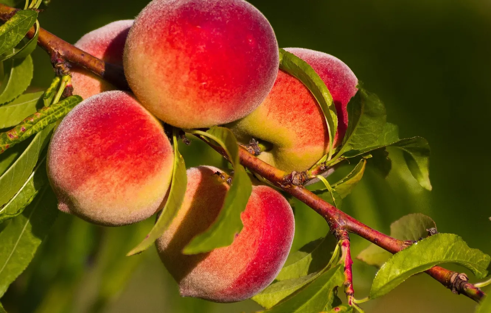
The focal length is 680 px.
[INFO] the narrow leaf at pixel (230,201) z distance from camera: 30.5 centimetres
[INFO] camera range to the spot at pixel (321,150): 40.3 centimetres
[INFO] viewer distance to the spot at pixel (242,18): 34.6 centimetres
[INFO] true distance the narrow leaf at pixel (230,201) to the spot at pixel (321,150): 11.4 centimetres
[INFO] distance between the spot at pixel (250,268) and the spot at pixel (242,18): 13.6 centimetres
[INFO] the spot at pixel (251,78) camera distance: 34.8 centimetres
